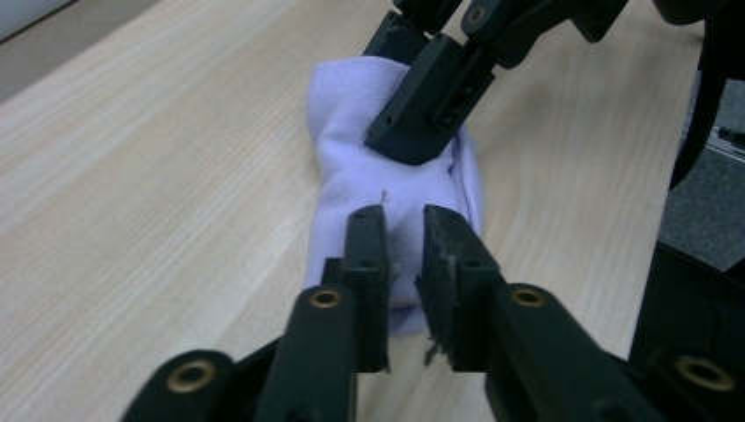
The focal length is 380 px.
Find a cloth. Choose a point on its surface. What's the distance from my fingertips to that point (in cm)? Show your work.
Where the fingertips would meet: at (405, 236), depth ~ 11.4 cm
Cloth: at (366, 180), depth ~ 10.6 cm
Forward = object depth - fingertip depth = 10.6 - 11.4 = -0.8 cm
Right of the fingertips ~ -1.1 cm
Down from the fingertips ~ -1.6 cm
Distance = sqrt(forward**2 + right**2 + down**2) = sqrt((-0.8)**2 + (-1.1)**2 + (-1.6)**2) = 2.1 cm
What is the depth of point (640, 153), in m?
0.162
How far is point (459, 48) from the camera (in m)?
0.115
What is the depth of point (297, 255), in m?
0.127
